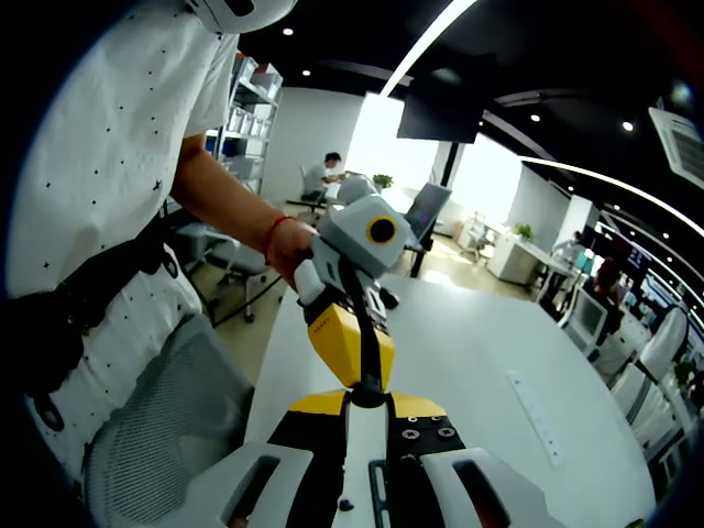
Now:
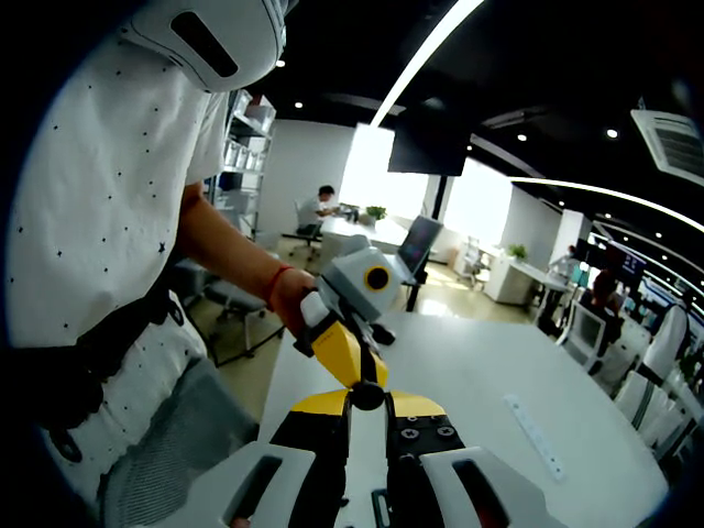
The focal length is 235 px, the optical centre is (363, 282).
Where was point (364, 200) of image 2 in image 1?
[371, 169]
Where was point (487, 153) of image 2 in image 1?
[499, 130]
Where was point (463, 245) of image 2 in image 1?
[469, 220]
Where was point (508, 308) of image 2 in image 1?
[511, 286]
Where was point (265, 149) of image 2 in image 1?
[271, 115]
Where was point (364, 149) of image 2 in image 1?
[373, 117]
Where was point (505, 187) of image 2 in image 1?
[515, 166]
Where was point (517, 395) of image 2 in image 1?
[520, 371]
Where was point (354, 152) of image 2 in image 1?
[362, 120]
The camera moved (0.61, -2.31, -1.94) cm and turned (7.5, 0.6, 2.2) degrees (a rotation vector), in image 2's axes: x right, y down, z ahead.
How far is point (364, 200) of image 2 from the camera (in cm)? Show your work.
Same point in image 1: (371, 169)
Lens distortion: too large to triangulate
Depth by eye ≈ 408.4 cm
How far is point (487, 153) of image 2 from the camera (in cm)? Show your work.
Same point in image 1: (499, 130)
Lens distortion: too large to triangulate
Depth by eye ≈ 390.2 cm
